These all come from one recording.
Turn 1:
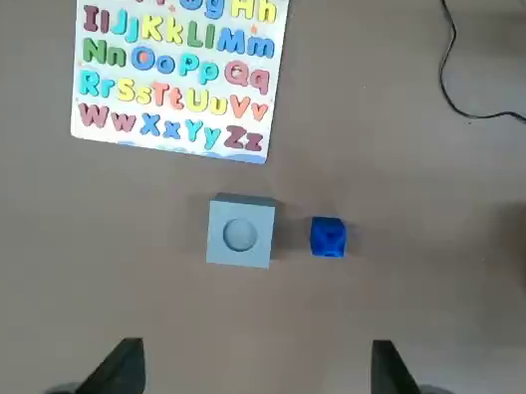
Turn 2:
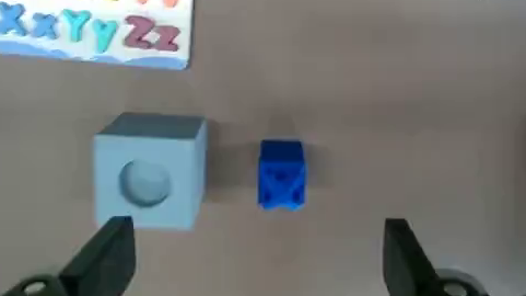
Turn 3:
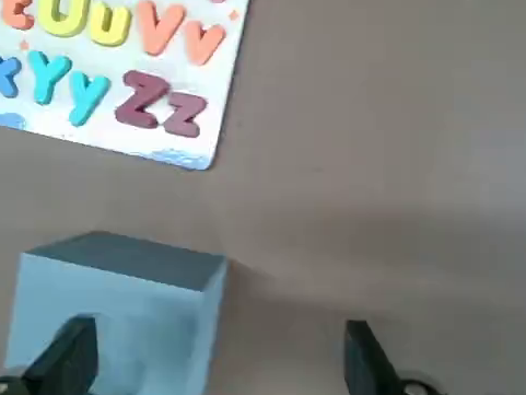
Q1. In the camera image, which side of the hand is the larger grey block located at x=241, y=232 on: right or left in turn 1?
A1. Left.

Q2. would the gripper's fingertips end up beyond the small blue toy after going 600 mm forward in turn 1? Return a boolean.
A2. True

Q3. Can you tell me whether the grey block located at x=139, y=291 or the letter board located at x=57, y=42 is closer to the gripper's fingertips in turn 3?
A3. The grey block.

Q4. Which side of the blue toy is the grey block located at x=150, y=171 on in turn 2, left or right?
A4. Left.

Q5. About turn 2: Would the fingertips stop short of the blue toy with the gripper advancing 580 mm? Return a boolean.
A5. False

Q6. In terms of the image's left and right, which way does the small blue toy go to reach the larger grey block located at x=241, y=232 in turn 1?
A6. Left.

